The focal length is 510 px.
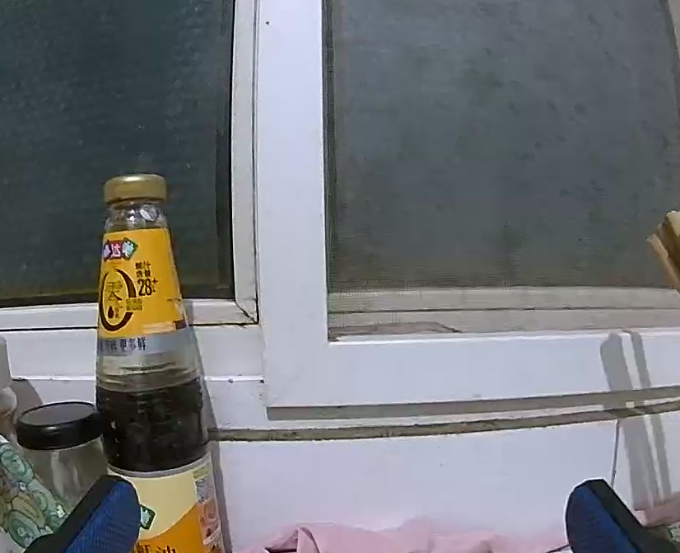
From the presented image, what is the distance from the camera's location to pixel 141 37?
1.024ft

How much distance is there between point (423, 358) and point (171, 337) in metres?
0.138

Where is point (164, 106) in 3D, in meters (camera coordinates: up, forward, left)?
(0.117, 0.315, 0.118)

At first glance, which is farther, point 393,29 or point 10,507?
point 393,29

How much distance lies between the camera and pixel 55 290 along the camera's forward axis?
325 millimetres

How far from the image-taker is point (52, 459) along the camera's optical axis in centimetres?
21.8

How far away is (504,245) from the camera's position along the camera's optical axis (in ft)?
0.981

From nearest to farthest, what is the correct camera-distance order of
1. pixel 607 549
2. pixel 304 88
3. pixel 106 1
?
pixel 607 549, pixel 304 88, pixel 106 1

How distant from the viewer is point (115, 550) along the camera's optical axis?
8.4cm

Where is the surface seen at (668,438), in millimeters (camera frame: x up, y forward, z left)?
(-103, 276, -222)

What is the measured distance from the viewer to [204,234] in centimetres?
32.0

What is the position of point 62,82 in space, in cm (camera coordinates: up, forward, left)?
(14.9, 31.5, 20.4)

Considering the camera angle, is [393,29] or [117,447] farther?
[393,29]

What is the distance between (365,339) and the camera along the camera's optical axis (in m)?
0.283

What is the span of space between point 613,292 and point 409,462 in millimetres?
175

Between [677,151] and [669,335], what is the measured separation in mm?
133

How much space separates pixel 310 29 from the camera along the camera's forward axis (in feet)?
0.893

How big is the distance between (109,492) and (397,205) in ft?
0.787

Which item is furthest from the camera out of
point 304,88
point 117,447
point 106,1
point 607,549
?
point 106,1

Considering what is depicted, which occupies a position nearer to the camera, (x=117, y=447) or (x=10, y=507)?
(x=10, y=507)

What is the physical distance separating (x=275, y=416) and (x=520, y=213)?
19.4cm

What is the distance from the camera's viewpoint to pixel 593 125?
0.295 meters

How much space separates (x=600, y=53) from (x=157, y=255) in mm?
309
